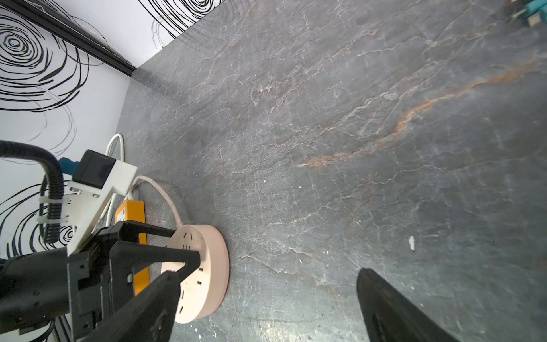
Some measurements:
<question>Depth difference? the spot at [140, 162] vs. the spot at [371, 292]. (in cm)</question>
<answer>around 37 cm</answer>
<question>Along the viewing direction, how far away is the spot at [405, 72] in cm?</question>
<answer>around 16 cm</answer>
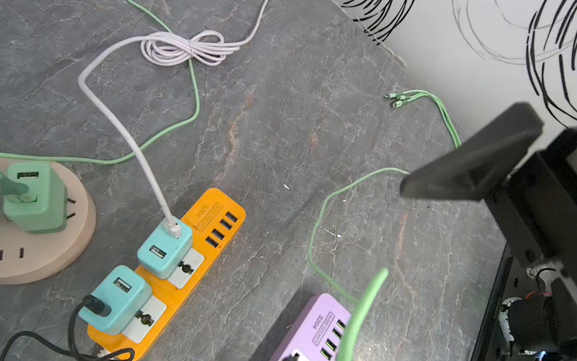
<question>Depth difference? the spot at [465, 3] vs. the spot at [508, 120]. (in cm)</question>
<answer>around 34 cm</answer>
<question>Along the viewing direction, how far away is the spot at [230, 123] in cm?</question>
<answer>around 41 cm</answer>
